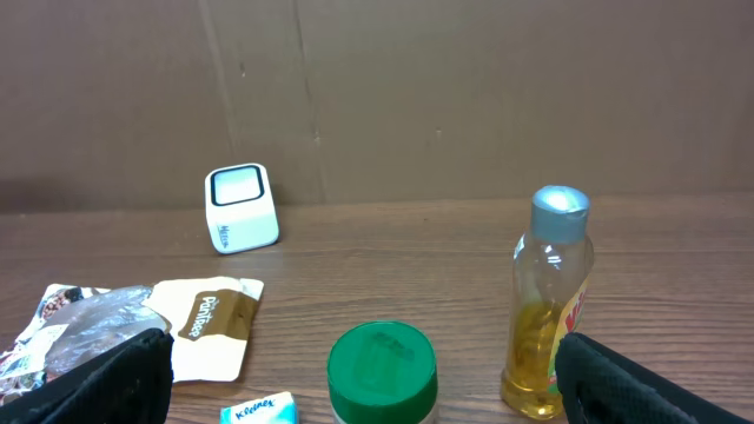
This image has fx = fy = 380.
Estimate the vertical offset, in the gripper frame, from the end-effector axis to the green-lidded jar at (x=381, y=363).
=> 0.104 meters down
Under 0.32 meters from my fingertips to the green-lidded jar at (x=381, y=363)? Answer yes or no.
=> yes
